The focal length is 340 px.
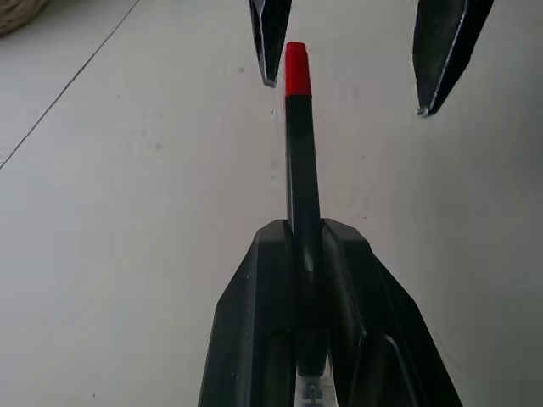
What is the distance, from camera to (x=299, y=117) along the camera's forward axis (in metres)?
0.107

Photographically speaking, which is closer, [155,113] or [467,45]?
[467,45]

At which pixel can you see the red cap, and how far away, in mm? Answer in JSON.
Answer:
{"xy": [295, 69], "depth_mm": 116}

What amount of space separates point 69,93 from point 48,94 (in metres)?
0.019

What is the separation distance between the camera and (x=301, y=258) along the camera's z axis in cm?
8.3

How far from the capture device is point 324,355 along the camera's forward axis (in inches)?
3.03

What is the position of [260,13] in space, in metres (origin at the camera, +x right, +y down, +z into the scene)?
(-0.003, -0.057, 0.099)

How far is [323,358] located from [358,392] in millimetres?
14

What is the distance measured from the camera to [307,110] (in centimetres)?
10.9

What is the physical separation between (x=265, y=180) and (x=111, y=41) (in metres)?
0.209

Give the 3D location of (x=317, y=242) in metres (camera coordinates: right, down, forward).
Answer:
(0.012, 0.010, 0.086)

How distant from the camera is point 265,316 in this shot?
60mm

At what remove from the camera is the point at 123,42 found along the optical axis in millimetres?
269

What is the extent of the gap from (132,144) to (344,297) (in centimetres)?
17.0

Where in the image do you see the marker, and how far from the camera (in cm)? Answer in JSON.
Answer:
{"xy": [302, 170], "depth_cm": 9.8}

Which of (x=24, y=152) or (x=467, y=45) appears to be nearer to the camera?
(x=467, y=45)

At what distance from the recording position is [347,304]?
0.065 m

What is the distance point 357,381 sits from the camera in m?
0.063

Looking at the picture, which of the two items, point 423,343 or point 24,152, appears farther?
point 24,152
